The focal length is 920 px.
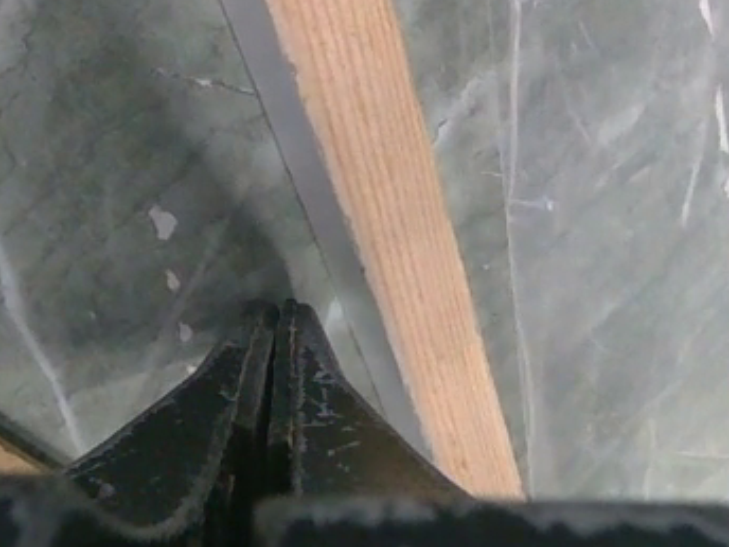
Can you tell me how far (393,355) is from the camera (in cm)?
16.1

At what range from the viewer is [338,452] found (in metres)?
0.086

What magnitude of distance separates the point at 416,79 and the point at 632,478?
0.142 meters

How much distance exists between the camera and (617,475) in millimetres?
237

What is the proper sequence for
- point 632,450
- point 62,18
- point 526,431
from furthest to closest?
point 632,450, point 526,431, point 62,18

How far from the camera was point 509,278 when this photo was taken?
177 mm

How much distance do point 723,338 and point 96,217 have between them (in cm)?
16.1

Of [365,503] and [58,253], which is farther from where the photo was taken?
[58,253]

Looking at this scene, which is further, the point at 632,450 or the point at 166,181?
the point at 632,450

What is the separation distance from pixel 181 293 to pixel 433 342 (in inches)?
1.86

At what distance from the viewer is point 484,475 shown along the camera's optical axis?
0.185 m

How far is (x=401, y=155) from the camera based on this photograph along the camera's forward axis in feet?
0.463

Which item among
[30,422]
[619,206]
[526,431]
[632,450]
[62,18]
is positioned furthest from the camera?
[632,450]

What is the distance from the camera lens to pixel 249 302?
0.149 m

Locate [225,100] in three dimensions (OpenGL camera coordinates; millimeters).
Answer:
(-20, 25, -128)

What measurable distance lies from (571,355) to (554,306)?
0.056ft

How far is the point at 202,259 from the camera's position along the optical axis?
0.460ft

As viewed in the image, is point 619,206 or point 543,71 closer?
point 543,71

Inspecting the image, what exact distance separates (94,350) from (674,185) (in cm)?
11.8

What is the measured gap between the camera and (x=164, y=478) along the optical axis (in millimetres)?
79

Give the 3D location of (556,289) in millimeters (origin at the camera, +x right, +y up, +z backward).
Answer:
(38, -3, -186)

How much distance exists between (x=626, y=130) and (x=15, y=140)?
0.109 meters

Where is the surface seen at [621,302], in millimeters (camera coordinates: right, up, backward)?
(55, -6, -199)
